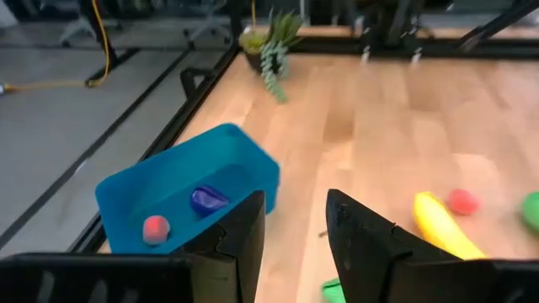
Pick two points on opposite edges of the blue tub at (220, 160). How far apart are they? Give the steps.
Actual size: about 18.7 cm
Edges: (104, 225), (270, 158)
Size in pixels = sqrt((270 - 104)^2 + (225 - 158)^2) = 179 px
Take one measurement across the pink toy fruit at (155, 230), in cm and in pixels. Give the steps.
Actual size: about 2.8 cm
Edges: (143, 230), (169, 230)
Size in pixels = 169 - 143 = 26 px
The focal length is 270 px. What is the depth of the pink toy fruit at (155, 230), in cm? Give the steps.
Distance = focal length * actual size / size in pixels = 270 * 2.8 / 26 = 29.1 cm
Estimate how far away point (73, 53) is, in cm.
295.5
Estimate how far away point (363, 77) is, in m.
0.558
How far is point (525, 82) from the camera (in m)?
0.498
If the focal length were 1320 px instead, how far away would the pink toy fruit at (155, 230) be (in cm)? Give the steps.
Distance = focal length * actual size / size in pixels = 1320 * 2.8 / 26 = 142.2 cm
